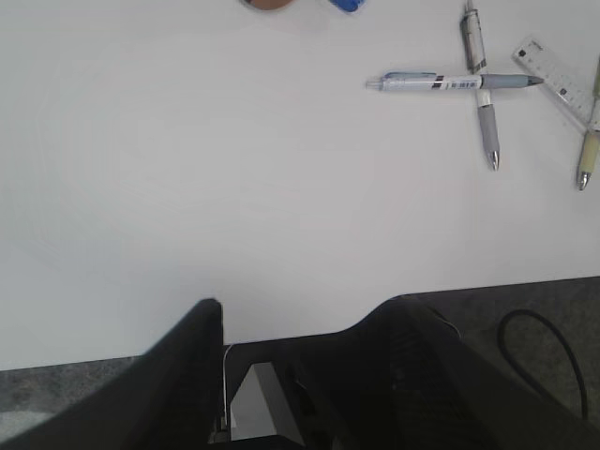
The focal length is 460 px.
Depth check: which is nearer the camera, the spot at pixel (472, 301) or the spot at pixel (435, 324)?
spot at pixel (435, 324)
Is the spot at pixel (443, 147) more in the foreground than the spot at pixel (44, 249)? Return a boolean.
False
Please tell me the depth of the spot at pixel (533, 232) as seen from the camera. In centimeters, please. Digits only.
40.5
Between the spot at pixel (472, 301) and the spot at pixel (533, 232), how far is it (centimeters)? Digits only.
96.3
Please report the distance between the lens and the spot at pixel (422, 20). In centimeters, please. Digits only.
39.4
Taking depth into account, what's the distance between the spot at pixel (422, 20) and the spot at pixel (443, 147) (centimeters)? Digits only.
11.0
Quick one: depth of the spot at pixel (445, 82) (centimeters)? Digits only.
37.8
